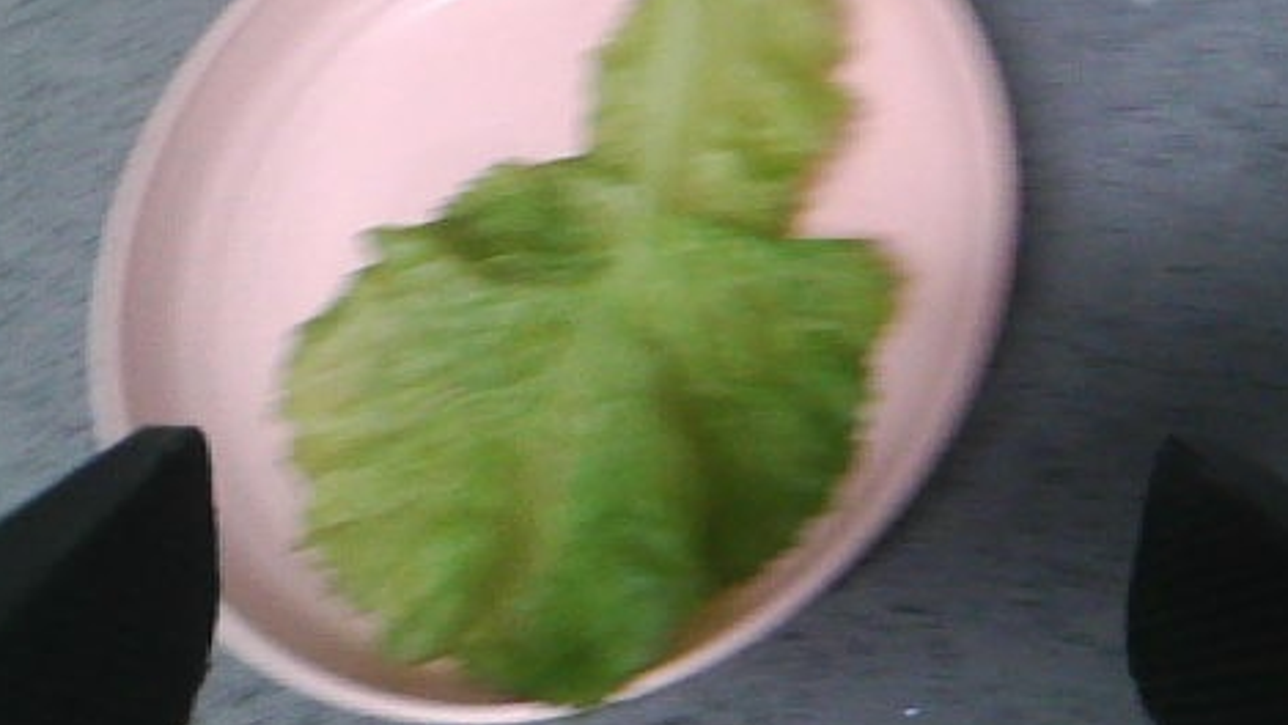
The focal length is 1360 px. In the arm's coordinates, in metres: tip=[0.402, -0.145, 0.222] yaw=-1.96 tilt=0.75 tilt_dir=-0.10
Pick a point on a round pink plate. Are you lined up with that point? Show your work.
Round pink plate: at (358, 97)
Going straight down, the gripper lands at: (878, 627)
Error right in the picture: about -0.123 m
Error up in the picture: about 0.124 m
Picture right, in the arm's axes = (cos(yaw), sin(yaw)) = (cos(-1.96), sin(-1.96)) = (-0.379, -0.925)
Picture up, in the arm's axes = (-sin(yaw), cos(yaw)) = (0.925, -0.379)
Move = error right * picture right + error up * picture up = -0.123 * (-0.379, -0.925) + 0.124 * (0.925, -0.379) = (0.161, 0.067) m
New position = tip + move = (0.402, -0.145) + (0.161, 0.067) = (0.563, -0.078) m
Length of the move = sqrt(0.161^2 + 0.067^2) = 0.174 m
Lined up (within 0.02 m)? 0.174 >= 0.02, so no
